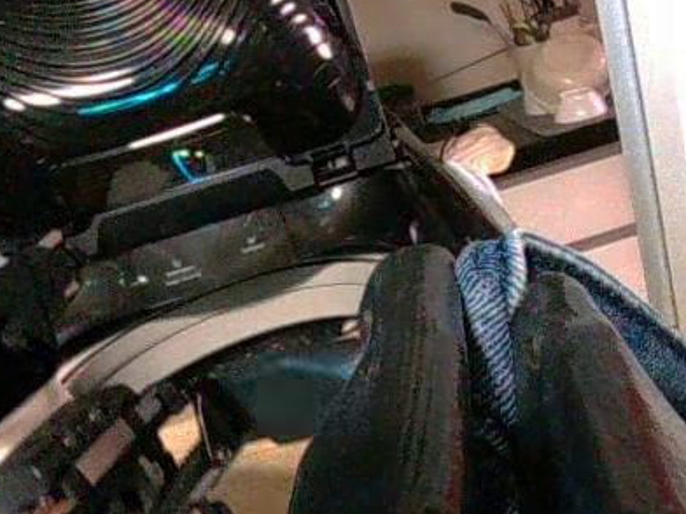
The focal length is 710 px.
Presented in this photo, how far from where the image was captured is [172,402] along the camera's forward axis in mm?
227

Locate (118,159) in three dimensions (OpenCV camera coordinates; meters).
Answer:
(-0.228, -0.100, 0.747)

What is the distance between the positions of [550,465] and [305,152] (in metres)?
0.724

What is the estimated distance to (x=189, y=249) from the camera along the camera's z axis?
796 millimetres

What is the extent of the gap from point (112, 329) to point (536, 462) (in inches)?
31.39

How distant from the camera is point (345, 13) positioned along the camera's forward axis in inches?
28.05

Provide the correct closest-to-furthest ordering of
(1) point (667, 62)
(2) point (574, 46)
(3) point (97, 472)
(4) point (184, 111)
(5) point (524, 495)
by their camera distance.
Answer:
(5) point (524, 495) < (3) point (97, 472) < (1) point (667, 62) < (4) point (184, 111) < (2) point (574, 46)

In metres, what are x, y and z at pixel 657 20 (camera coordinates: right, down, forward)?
(0.150, -0.114, 0.320)

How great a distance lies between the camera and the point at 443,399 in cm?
6.4

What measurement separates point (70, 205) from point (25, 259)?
0.595 metres

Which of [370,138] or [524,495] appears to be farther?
[370,138]

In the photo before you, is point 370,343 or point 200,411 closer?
point 370,343

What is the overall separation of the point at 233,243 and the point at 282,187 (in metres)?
0.084

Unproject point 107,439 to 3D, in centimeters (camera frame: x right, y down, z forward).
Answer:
(-6.5, 5.1, 20.7)

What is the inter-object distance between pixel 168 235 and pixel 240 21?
0.247 metres

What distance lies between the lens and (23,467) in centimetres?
19.5

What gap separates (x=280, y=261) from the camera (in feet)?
2.659

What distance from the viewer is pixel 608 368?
6.7 cm

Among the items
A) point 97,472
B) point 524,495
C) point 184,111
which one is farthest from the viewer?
point 184,111

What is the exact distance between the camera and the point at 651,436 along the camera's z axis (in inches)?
2.36

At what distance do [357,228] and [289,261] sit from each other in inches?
3.93

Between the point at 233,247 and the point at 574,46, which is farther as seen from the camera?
the point at 574,46

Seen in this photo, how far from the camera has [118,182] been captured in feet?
2.512
